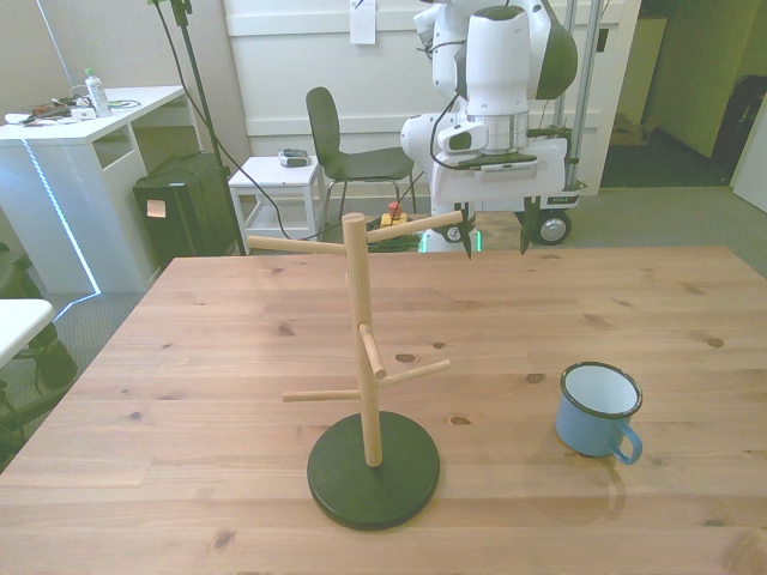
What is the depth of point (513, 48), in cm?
60.1
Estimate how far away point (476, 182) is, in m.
0.703
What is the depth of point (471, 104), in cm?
66.4
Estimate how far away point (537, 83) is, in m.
0.698
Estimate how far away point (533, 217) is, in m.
0.733
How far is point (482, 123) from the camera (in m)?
0.651
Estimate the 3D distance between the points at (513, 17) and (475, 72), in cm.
7.7
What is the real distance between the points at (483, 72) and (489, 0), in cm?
27.0
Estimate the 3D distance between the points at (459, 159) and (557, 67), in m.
0.194
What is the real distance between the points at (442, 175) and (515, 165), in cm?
10.8
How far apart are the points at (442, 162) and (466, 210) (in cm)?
8.8
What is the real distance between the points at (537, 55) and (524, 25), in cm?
9.2
